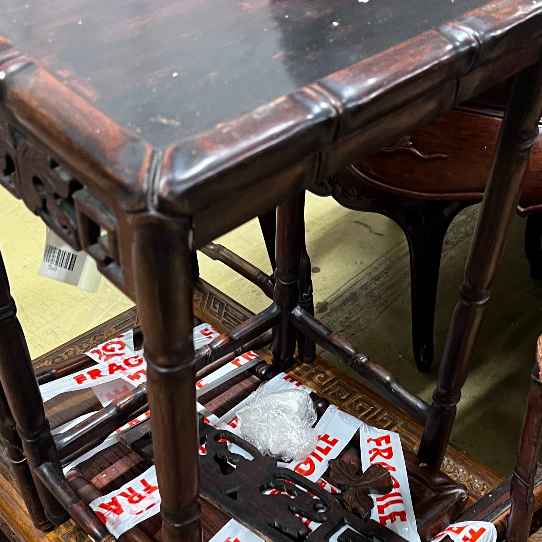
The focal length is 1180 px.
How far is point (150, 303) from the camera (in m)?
0.760
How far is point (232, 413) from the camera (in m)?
1.307
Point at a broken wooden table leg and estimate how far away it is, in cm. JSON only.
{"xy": [526, 497], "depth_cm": 106.9}
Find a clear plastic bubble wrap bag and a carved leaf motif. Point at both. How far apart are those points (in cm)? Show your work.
Clear plastic bubble wrap bag: pixel (279, 422), depth ~ 126.2 cm
Carved leaf motif: pixel (360, 485), depth ~ 116.8 cm
Difference across the image ~ 10.4 cm
Depth difference = 126.2 - 116.8 = 9.4 cm
Total distance = sqrt(difference across the image**2 + depth difference**2) = sqrt(10.4**2 + 9.4**2) = 14.0 cm
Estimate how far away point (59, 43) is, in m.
0.823
